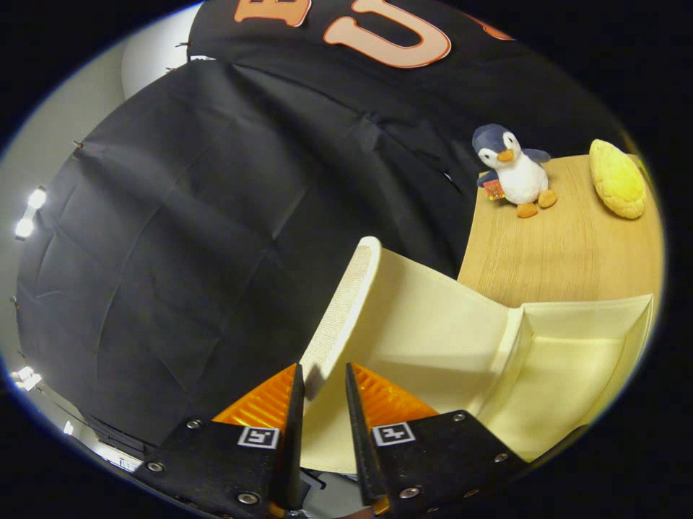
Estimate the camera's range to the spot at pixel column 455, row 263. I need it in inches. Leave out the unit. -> 38.0
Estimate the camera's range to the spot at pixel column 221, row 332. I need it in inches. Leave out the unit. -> 22.8
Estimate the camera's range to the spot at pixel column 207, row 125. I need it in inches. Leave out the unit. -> 21.8
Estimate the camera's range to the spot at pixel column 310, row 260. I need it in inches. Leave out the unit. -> 27.8
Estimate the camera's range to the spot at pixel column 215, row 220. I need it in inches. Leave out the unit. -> 23.0
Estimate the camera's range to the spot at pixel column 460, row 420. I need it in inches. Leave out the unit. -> 2.5
